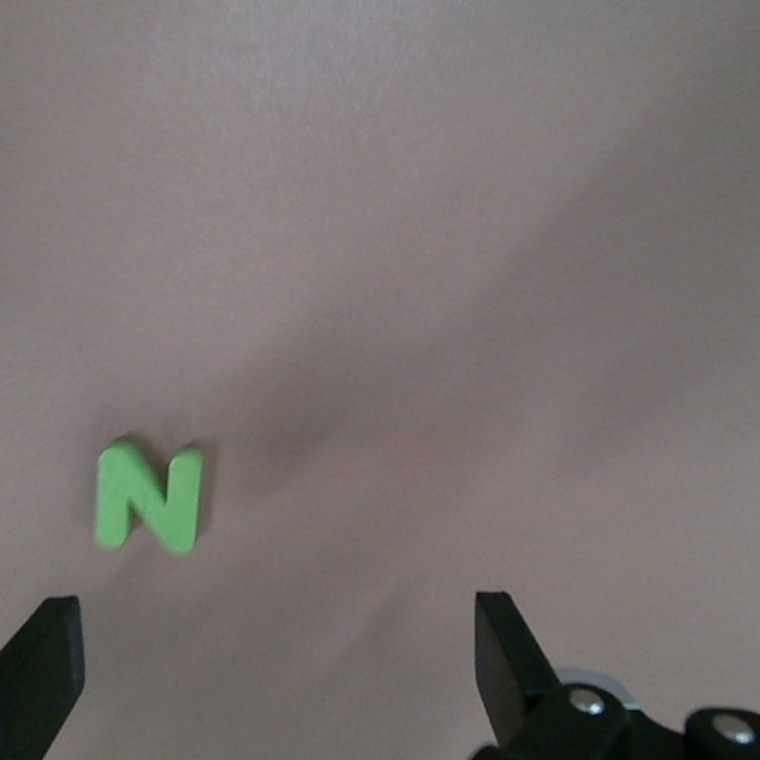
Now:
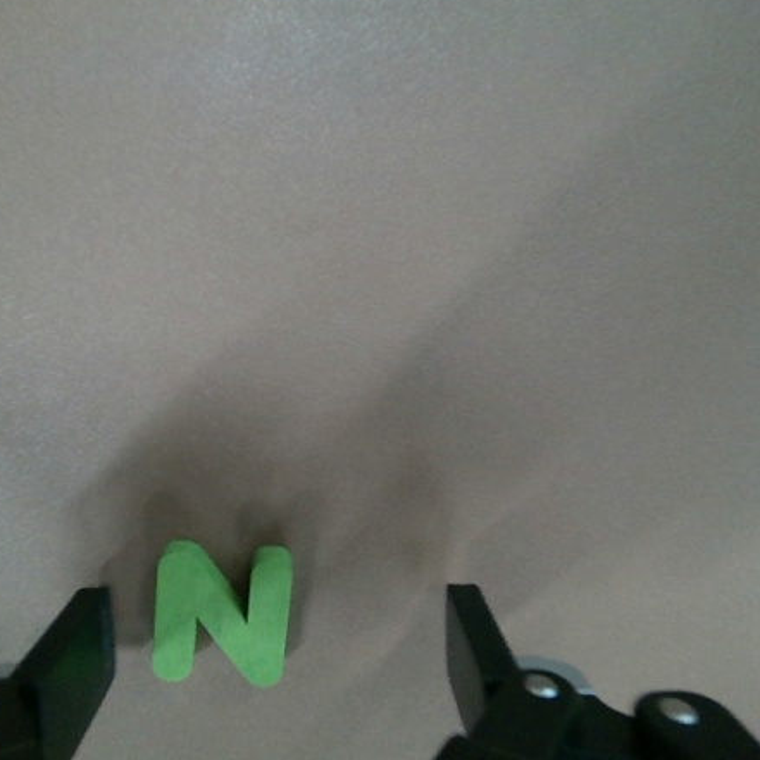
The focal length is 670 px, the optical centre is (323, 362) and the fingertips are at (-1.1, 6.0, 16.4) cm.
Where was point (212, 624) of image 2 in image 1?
[140, 505]
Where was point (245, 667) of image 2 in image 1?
[166, 537]
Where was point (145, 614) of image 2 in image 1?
[89, 498]
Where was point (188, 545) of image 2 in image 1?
[122, 447]
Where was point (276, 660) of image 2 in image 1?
[189, 532]
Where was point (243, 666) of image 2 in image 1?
[165, 536]
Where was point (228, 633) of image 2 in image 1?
[152, 512]
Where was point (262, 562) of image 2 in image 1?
[179, 463]
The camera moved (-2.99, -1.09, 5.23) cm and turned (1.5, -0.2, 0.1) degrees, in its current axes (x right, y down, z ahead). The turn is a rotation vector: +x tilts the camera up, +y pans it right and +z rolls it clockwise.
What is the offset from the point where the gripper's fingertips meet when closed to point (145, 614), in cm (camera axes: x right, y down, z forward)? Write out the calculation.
In image 1: (89, 498)
Lens distortion: small
With the camera's turn undone = (89, 498) rotated by (-1.5, 0.2, -0.1) degrees = (91, 517)
Disparity in y = 517 - 614 = -97 px
Pixels from centre = 517 - 362 = 155 px
Depth = (focal length * move down - pixels from centre * move ahead) / disparity = (670 * (-1.09) - 155 * 5.23) / (-97) = (-730.3 - 810.65) / (-97) = -1540.95 / (-97) = 15.9 cm
Right of the camera = (x - centre x) * depth / focal length = (145 - 323) * 15.9 / 670 = -4.2 cm
Down from the camera = (y - centre y) * depth / focal length = (614 - 362) * 15.9 / 670 = 6.0 cm
Offset = (right, down, depth) - fingertips = (-4.2, 6.0, 15.9) - (-1.1, 6.0, 16.4) = (-3.1, 0.0, -0.5) cm
Would closing now pinch that exact spot? maybe
